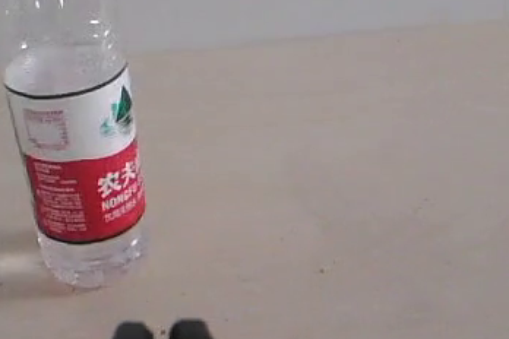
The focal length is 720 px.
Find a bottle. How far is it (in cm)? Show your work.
Position in the image: (63, 66)
Opposite edges: (5, 81), (123, 56)
Span in the image = sqrt((123 - 5)^2 + (81 - 56)^2) = 121 px
Physical span ≈ 6.0 cm
Depth = focal length * physical span / span in the image = 720 * 6.0 / 121 = 35.7 cm
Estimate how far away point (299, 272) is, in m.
0.419
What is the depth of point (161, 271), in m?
0.427
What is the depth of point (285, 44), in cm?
70.3
